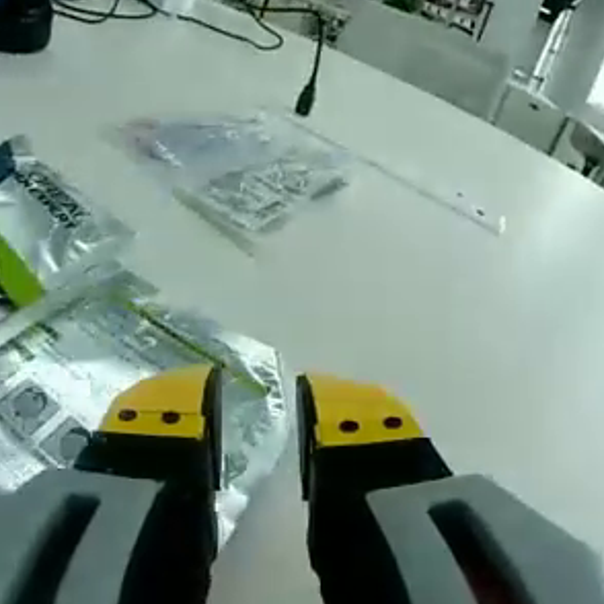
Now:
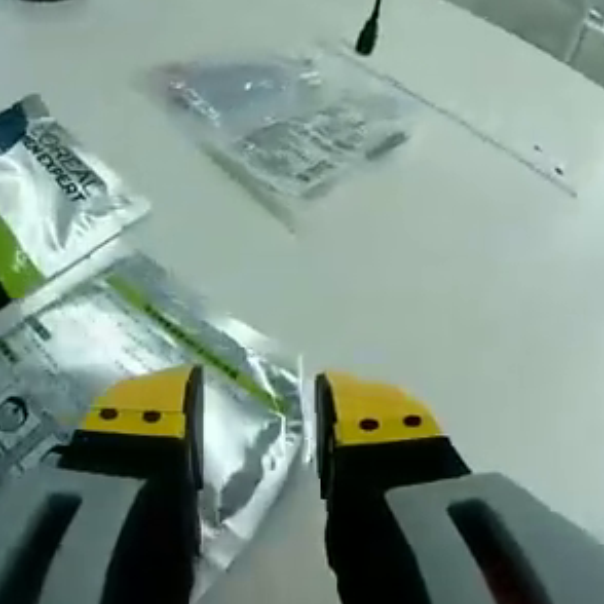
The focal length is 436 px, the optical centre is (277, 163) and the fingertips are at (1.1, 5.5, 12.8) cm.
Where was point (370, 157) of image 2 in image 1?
[315, 198]
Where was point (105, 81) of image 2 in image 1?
[77, 131]
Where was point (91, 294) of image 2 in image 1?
[93, 304]
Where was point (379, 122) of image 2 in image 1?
[320, 171]
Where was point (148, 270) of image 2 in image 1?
[142, 287]
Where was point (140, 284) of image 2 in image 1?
[136, 298]
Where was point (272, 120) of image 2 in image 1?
[229, 168]
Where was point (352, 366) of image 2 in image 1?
[331, 370]
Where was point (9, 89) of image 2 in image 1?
out of view
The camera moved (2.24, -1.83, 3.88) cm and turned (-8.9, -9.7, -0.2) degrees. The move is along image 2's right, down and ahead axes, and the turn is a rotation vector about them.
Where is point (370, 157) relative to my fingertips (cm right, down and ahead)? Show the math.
Match in image 1: (315, 198)
Lens distortion: small
Corrected for the turn = (315, 198) rotated by (8.9, 9.7, 0.2) degrees = (391, 130)
Shift in y = 130 − 157 = -27 px
Pixels from centre = 130 − 163 = -33 px
Depth = (focal length × move down − pixels from centre × move ahead) ÷ shift = (436 × (-1.83) − (-33) × 3.88) ÷ (-27) = (-797.88 − (-128.04)) ÷ (-27) = -669.84 ÷ (-27) = 24.8 cm
Right of the camera = (x − centre x) × depth ÷ focal length = (370 − 277) × 24.8 ÷ 436 = 5.3 cm
Down from the camera = (y − centre y) × depth ÷ focal length = (157 − 163) × 24.8 ÷ 436 = -0.3 cm
From the fingertips = (right, down, depth) − fingertips = (5.3, -0.3, 24.8) − (1.1, 5.5, 12.8) = (4.2, -5.8, 12.0) cm
Would closing now pinch that exact spot? no
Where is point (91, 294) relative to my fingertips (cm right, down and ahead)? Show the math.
Match in image 1: (93, 304)
Lens distortion: large, but it has little effect on this depth
Corrected for the turn = (93, 304) rotated by (8.9, 9.7, 0.2) degrees = (179, 226)
Shift in x = 179 − 91 = 88 px
Pixels from centre = 179 − 277 = -98 px
Depth = (focal length × move right − pixels from centre × move ahead) ÷ shift = (436 × 2.24 − (-98) × 3.88) ÷ 88 = (976.64 − (-380.24)) ÷ 88 = 1356.88 ÷ 88 = 15.4 cm
Right of the camera ≈ -7.3 cm
Down from the camera ≈ 5.2 cm
From the fingertips = (right, down, depth) − fingertips = (-7.3, 5.2, 15.4) − (1.1, 5.5, 12.8) = (-8.4, -0.3, 2.6) cm
Would closing now pinch that exact spot? no
